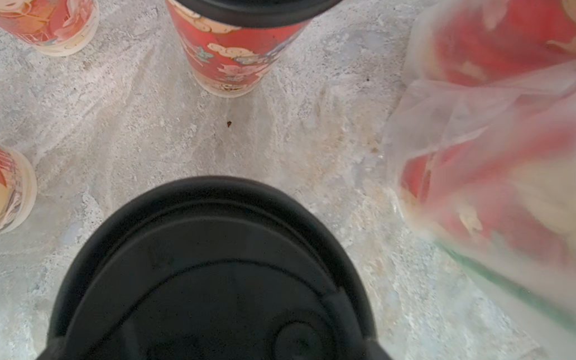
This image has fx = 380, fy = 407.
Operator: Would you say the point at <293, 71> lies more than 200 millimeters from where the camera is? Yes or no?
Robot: yes
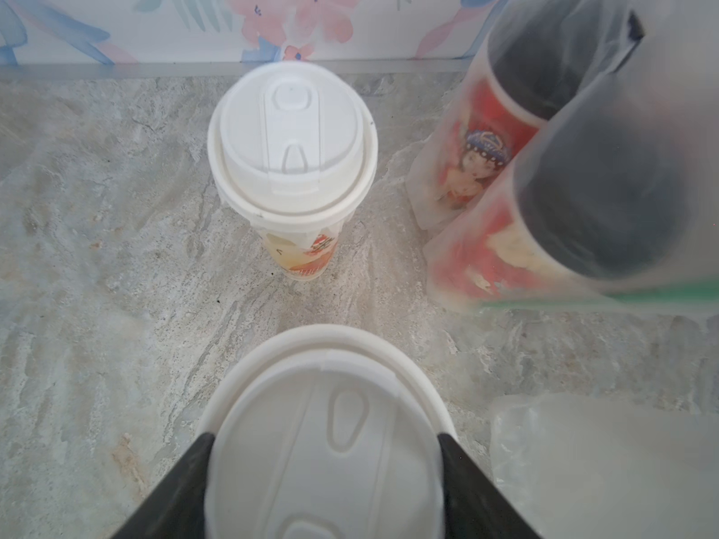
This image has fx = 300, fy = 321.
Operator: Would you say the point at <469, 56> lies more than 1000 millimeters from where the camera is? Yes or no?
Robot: no
